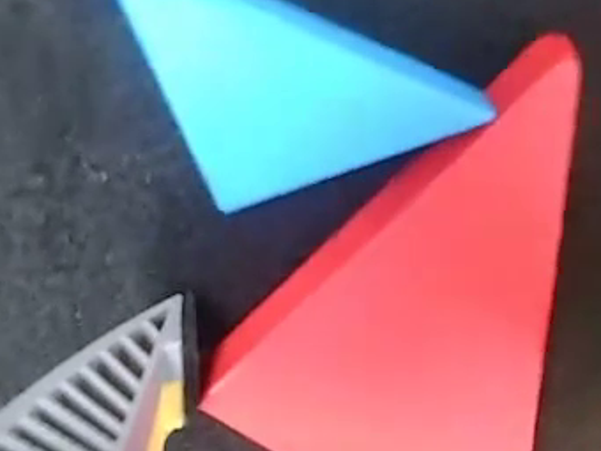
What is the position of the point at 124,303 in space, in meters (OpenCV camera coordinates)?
(-0.024, 0.011, 0.108)

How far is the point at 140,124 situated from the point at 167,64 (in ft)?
0.042

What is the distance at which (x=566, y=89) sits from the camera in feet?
0.292

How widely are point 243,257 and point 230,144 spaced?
21 millimetres

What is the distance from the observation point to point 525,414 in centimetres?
11.8

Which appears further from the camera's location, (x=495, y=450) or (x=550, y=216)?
(x=495, y=450)

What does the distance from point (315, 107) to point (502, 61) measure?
0.079ft

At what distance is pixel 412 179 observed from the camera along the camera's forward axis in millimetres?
99

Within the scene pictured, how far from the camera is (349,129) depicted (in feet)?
0.293

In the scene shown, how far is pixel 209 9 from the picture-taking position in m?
0.081

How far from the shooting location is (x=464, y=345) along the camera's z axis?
109mm

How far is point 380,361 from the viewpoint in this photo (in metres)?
0.109

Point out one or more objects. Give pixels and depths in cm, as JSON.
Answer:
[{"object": "light blue triangle", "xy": [271, 78], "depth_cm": 8.6}, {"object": "red triangle", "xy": [430, 372], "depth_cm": 11.1}]

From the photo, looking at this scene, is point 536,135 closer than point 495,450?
Yes

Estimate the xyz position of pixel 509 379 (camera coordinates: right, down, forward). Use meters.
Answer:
(0.028, 0.021, 0.114)

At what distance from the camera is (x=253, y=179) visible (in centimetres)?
9.2
